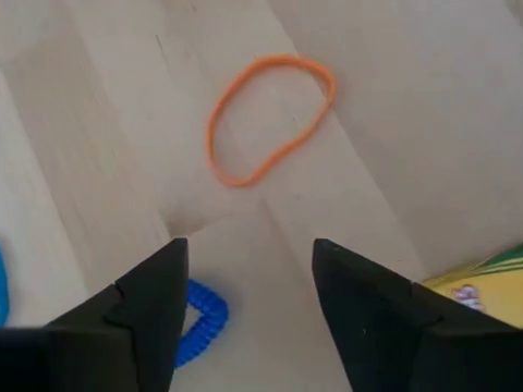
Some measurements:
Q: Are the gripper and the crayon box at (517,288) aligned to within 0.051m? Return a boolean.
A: False
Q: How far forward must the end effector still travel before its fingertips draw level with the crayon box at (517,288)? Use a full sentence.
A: Along the gripper's pointing direction, the crayon box at (517,288) lies ahead of the fingertips by 0.015m.
